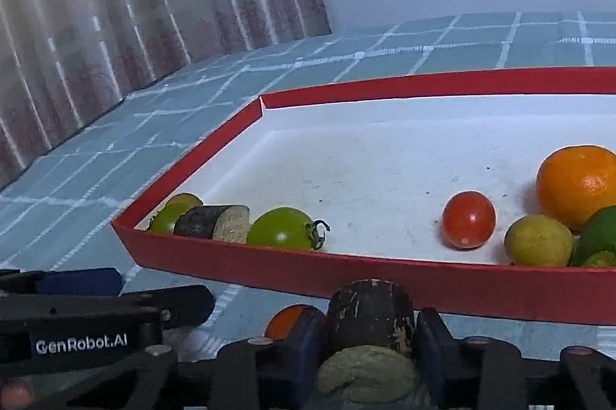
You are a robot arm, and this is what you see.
Does the red tomato at [467, 217] measure less than 4 cm from side to side?
Answer: Yep.
Tell me the distance between the tray at [371, 158] and the red tomato at [467, 217].
Answer: 11.5 cm.
If I'm looking through this camera, how far away is the red tomato at [467, 217]?
Answer: 19.6 cm.
